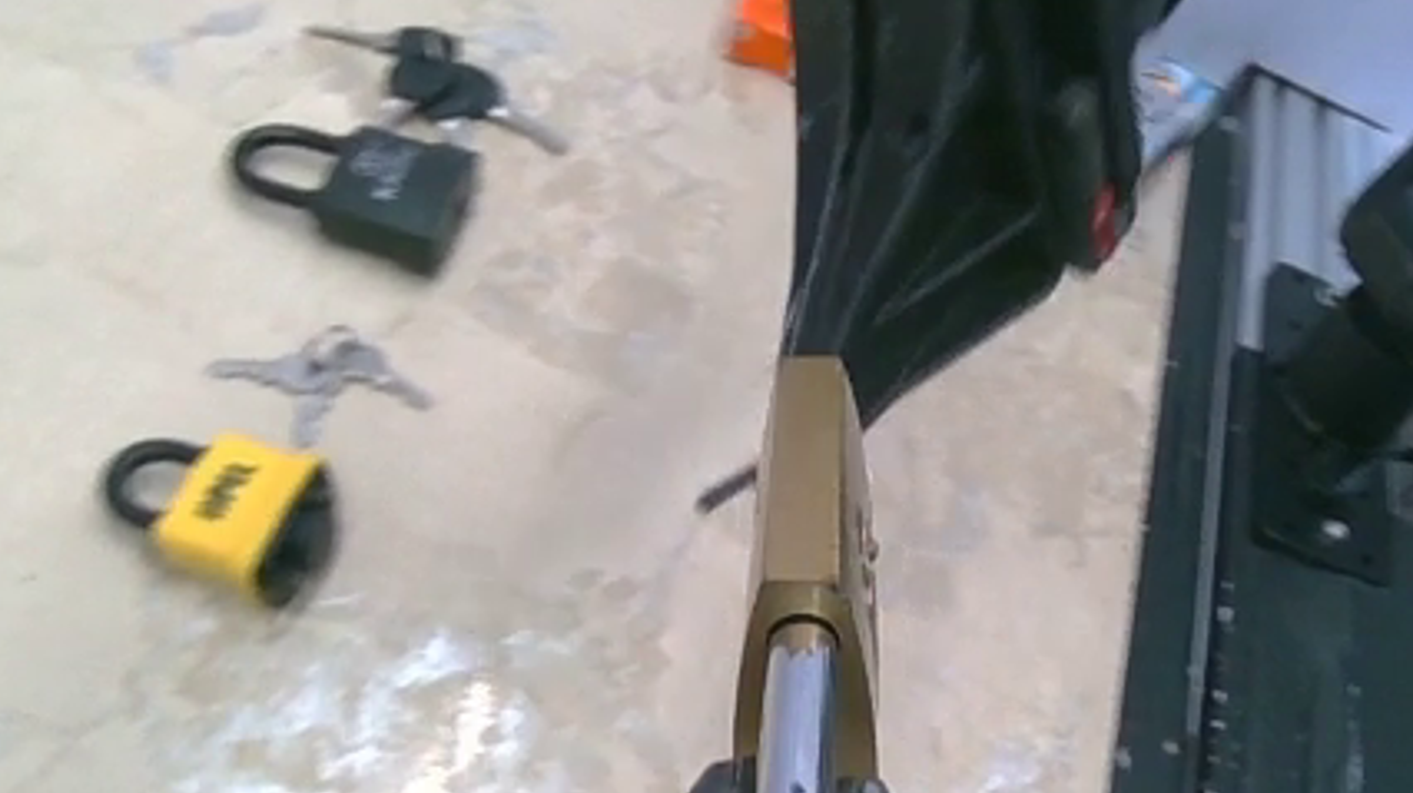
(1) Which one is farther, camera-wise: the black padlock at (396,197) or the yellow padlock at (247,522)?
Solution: The black padlock is the more distant one.
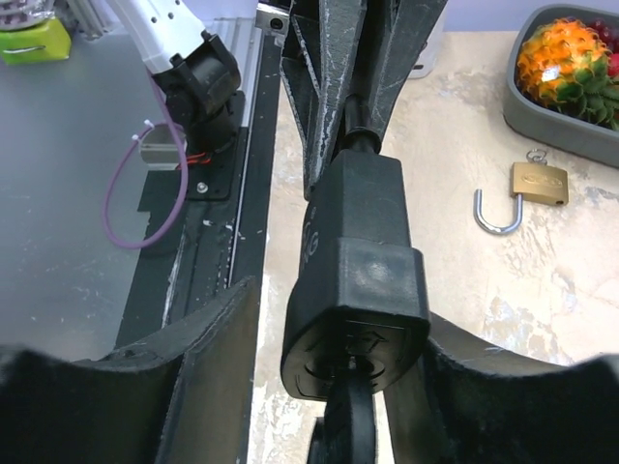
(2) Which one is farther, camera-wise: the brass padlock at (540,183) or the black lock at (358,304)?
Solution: The brass padlock is the more distant one.
